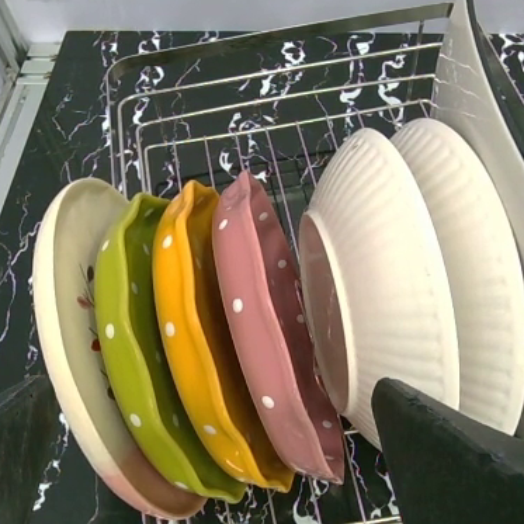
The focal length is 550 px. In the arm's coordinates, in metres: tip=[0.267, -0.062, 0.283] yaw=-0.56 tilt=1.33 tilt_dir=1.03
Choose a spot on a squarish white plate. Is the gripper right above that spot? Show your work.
Squarish white plate: pixel (478, 245)
Spot straight below the gripper: (251, 522)
Offset right in the image ≈ 0.107 m
Offset up in the image ≈ 0.089 m
Image right, in the arm's axes = (cos(yaw), sin(yaw)) = (cos(-0.56), sin(-0.56)) = (0.847, -0.531)
Image up, in the arm's axes = (-sin(yaw), cos(yaw)) = (0.531, 0.847)
Move = offset right × image right + offset up × image up = 0.107 × (0.847, -0.531) + 0.089 × (0.531, 0.847) = (0.138, 0.019) m
Target = tip + move = (0.267, -0.062) + (0.138, 0.019) = (0.405, -0.043) m
Length of the move = √(0.138² + 0.019²) = 0.139 m
Lined up (within 0.02 m)? 0.139 ≥ 0.02, so no
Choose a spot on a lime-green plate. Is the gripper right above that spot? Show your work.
Lime-green plate: pixel (156, 417)
Spot straight below the gripper: (251, 522)
Offset right in the image ≈ -0.038 m
Offset up in the image ≈ 0.027 m
Image right, in the arm's axes = (cos(yaw), sin(yaw)) = (cos(-0.56), sin(-0.56)) = (0.847, -0.531)
Image up, in the arm's axes = (-sin(yaw), cos(yaw)) = (0.531, 0.847)
Move = offset right × image right + offset up × image up = -0.038 × (0.847, -0.531) + 0.027 × (0.531, 0.847) = (-0.018, 0.043) m
Target = tip + move = (0.267, -0.062) + (-0.018, 0.043) = (0.249, -0.019) m
Length of the move = √((-0.018)² + 0.043²) = 0.047 m
Lined up (within 0.02 m)? 0.047 ≥ 0.02, so no
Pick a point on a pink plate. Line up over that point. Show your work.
Pink plate: pixel (253, 256)
Spot straight below the gripper: (251, 522)
Offset right in the image ≈ 0.009 m
Offset up in the image ≈ 0.095 m
Image right, in the arm's axes = (cos(yaw), sin(yaw)) = (cos(-0.56), sin(-0.56)) = (0.847, -0.531)
Image up, in the arm's axes = (-sin(yaw), cos(yaw)) = (0.531, 0.847)
Move = offset right × image right + offset up × image up = 0.009 × (0.847, -0.531) + 0.095 × (0.531, 0.847) = (0.058, 0.076) m
Target = tip + move = (0.267, -0.062) + (0.058, 0.076) = (0.325, 0.014) m
Length of the move = √(0.058² + 0.076²) = 0.096 m
Lined up before the move (within 0.02 m)? 0.096 ≥ 0.02, so no
